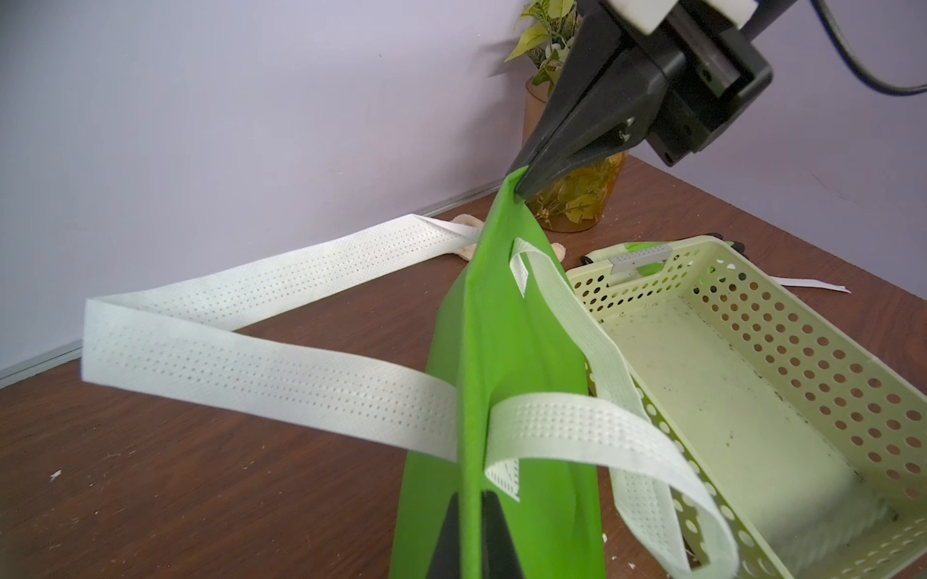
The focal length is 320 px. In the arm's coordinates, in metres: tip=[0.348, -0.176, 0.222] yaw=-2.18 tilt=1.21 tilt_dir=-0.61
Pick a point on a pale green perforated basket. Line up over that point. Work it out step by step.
Pale green perforated basket: pixel (793, 420)
Where the gripper would land: (464, 495)
Offset right in the image ≈ 0.333 m
Offset up in the image ≈ 0.117 m
Image right, in the arm's axes = (cos(yaw), sin(yaw)) = (cos(-2.18), sin(-2.18)) = (-0.572, -0.820)
Image up, in the arm's axes = (-sin(yaw), cos(yaw)) = (0.820, -0.572)
Move = offset right × image right + offset up × image up = 0.333 × (-0.572, -0.820) + 0.117 × (0.820, -0.572) = (-0.095, -0.340) m
New position = tip + move = (0.348, -0.176) + (-0.095, -0.340) = (0.253, -0.516) m
Distance to move = √((-0.095)² + (-0.340)²) = 0.353 m
Lined up to begin with (within 0.02 m)? 0.353 ≥ 0.02, so no
